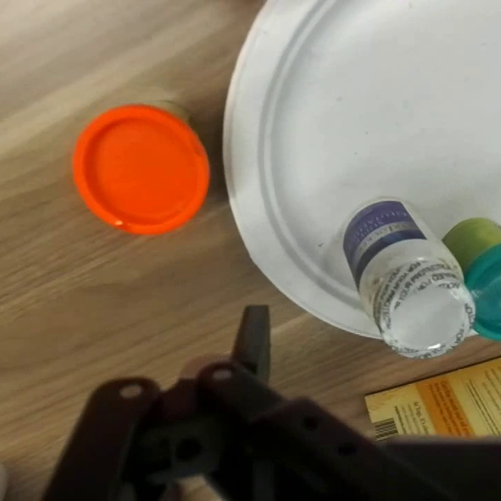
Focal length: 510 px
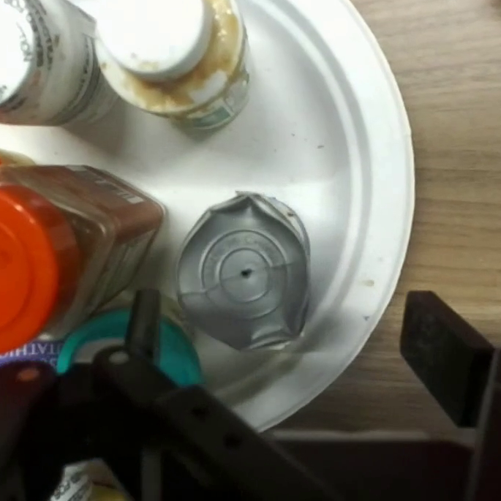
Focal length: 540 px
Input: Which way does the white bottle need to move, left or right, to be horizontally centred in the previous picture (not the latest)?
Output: left
